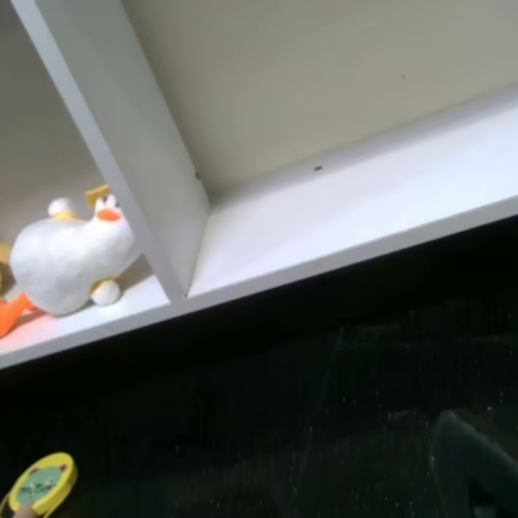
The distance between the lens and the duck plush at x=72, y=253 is 0.35 m.
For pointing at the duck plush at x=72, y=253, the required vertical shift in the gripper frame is down.
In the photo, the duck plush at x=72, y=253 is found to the left of the gripper.
